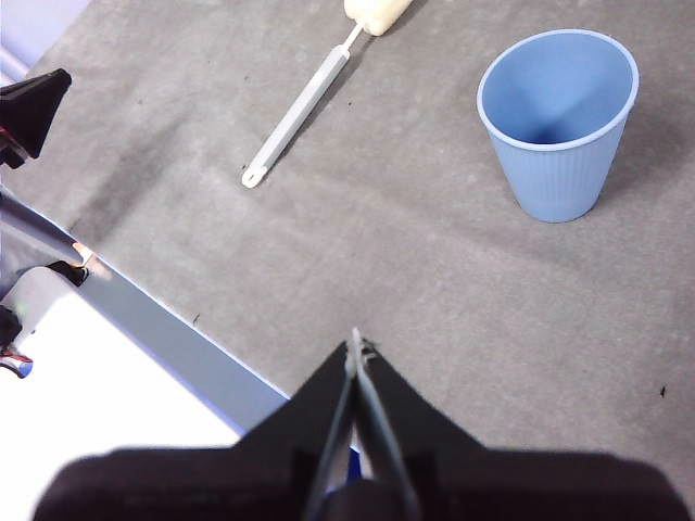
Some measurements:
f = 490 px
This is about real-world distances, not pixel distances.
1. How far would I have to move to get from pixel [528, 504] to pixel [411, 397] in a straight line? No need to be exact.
approx. 4 centimetres
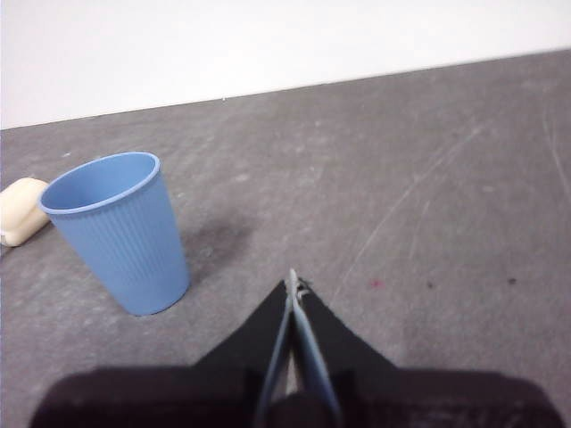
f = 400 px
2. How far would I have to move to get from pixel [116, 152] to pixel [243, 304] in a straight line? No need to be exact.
approx. 43 centimetres
